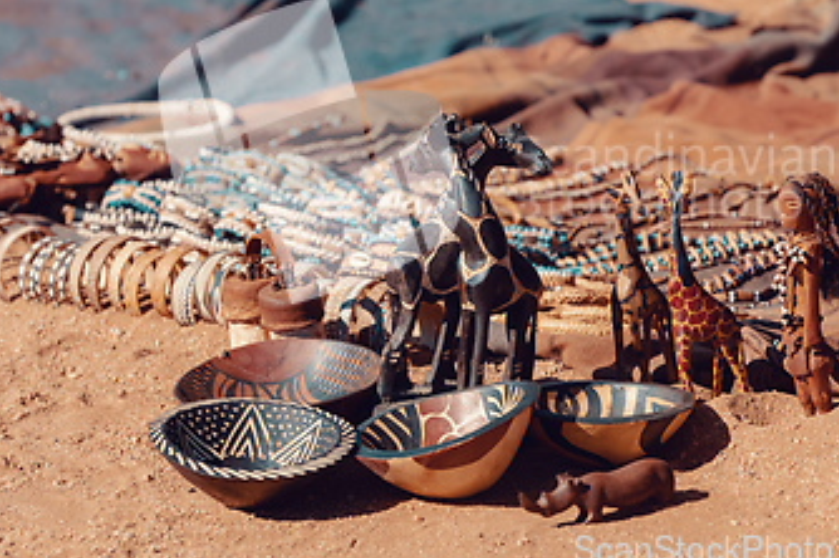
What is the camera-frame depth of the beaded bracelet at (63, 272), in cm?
512.1
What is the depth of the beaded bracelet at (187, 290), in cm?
485.2
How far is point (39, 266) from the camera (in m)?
5.189
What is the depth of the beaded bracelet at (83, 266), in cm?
508.6
